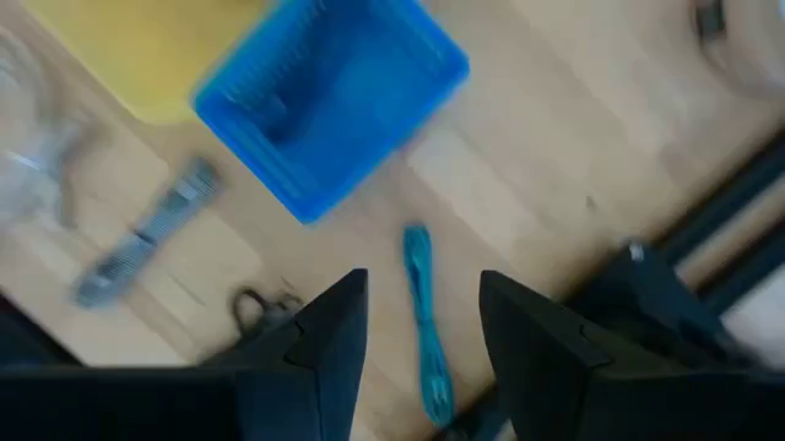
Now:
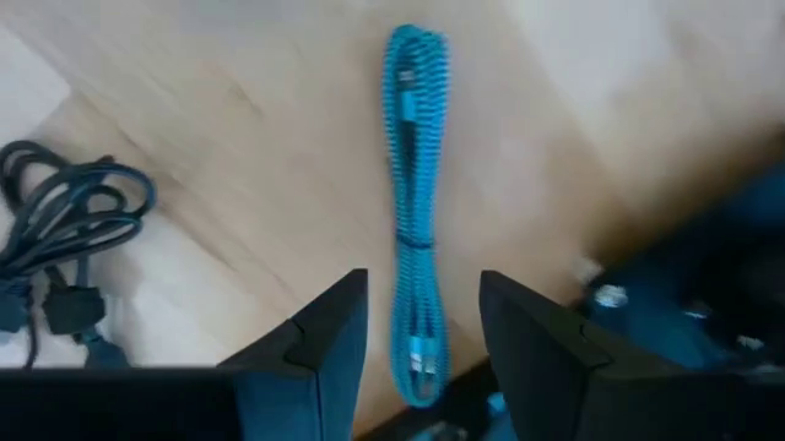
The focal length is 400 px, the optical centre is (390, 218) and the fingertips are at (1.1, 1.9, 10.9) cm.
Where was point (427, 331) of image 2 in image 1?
[438, 373]
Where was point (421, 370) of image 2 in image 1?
[439, 400]
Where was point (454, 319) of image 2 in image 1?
[454, 368]
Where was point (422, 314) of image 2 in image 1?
[434, 364]
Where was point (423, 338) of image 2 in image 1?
[437, 378]
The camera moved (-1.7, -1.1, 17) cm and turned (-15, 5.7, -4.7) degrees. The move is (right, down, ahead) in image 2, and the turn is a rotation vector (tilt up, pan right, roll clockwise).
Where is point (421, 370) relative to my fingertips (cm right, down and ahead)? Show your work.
Match in image 1: (439, 400)
Lens distortion: small
Corrected for the turn = (439, 400) rotated by (15, -5.7, 4.7) degrees = (387, 286)
Shift in y = 286 − 370 = -84 px
Pixels from centre = 286 − 218 = 68 px
Depth = (focal length × move down − pixels from centre × move ahead) / shift = (400 × (-1.1) − 68 × 17) / (-84) = (-440 − 1156) / (-84) = -1596 / (-84) = 19.0 cm
Right of the camera = (x − centre x) × depth / focal length = (421 − 390) × 19.0 / 400 = 1.5 cm
Down from the camera = (y − centre y) × depth / focal length = (370 − 218) × 19.0 / 400 = 7.2 cm
Offset = (right, down, depth) − fingertips = (1.5, 7.2, 19.0) − (1.1, 1.9, 10.9) = (0.4, 5.3, 8.1) cm
Is that point where the fingertips would close? no
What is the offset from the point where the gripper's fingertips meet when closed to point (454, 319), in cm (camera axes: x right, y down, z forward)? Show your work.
Match in image 1: (454, 368)
Lens distortion: small
Corrected for the turn = (454, 368) rotated by (15, -5.7, 4.7) degrees = (403, 259)
Shift in y = 259 − 319 = -60 px
Pixels from centre = 259 − 218 = 41 px
Depth = (focal length × move down − pixels from centre × move ahead) / shift = (400 × (-1.1) − 41 × 17) / (-60) = (-440 − 697) / (-60) = -1137 / (-60) = 18.9 cm
Right of the camera = (x − centre x) × depth / focal length = (454 − 390) × 18.9 / 400 = 3.0 cm
Down from the camera = (y − centre y) × depth / focal length = (319 − 218) × 18.9 / 400 = 4.8 cm
Offset = (right, down, depth) − fingertips = (3.0, 4.8, 18.9) − (1.1, 1.9, 10.9) = (1.9, 2.9, 8.0) cm
Is that point where the fingertips would close? no
